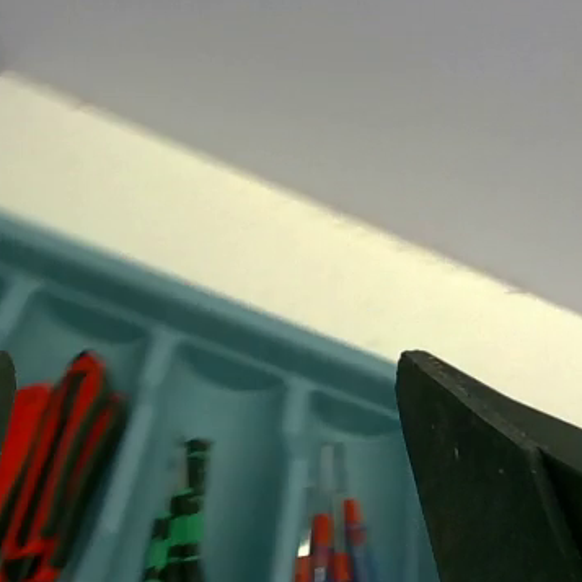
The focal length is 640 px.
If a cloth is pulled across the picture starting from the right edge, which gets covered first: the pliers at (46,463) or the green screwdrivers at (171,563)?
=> The green screwdrivers
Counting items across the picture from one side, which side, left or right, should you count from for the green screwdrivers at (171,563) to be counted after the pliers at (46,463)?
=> Left
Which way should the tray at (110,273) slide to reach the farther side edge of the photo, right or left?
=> Right
